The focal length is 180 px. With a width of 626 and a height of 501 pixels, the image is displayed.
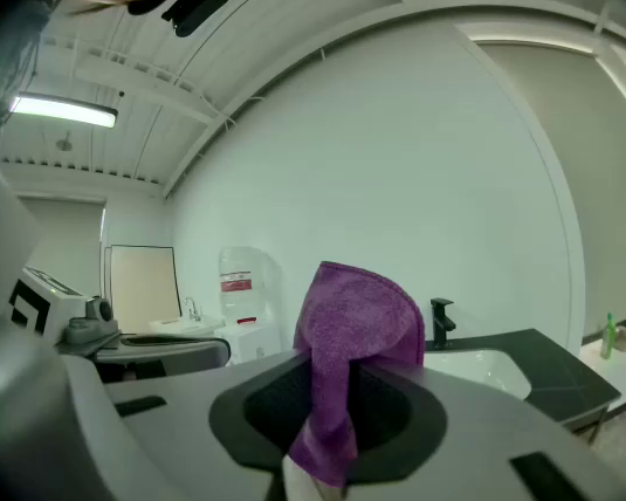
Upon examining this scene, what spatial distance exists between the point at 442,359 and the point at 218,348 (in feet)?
2.172

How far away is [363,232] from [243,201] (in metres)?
0.983

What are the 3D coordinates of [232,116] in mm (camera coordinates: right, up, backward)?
(-844, 1377, -1523)

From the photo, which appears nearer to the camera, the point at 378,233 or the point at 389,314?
the point at 389,314

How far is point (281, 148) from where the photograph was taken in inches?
44.87

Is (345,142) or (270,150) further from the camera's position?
(270,150)

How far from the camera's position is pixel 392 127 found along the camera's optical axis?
727mm

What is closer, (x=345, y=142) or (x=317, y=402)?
(x=317, y=402)

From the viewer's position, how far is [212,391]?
0.045 metres

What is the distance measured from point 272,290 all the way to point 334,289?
106.2 cm

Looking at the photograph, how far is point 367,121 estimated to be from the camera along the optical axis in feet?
2.621

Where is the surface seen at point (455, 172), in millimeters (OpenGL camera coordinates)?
(581, 335, -572)

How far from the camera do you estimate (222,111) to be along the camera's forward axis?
4.620ft

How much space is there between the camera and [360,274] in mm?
104

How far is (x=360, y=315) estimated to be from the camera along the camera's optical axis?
0.091 metres

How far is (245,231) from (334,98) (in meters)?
1.085

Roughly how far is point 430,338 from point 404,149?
85.1cm

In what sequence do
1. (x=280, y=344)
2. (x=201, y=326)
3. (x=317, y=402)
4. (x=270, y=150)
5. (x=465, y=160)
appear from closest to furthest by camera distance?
(x=317, y=402), (x=465, y=160), (x=280, y=344), (x=270, y=150), (x=201, y=326)

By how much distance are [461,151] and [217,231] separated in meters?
1.830

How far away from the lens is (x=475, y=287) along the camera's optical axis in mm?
513

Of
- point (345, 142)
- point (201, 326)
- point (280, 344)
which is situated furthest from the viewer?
point (201, 326)

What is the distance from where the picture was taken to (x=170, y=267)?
2.364m

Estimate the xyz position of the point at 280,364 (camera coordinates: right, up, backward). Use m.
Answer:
(-0.017, -0.056, -0.077)
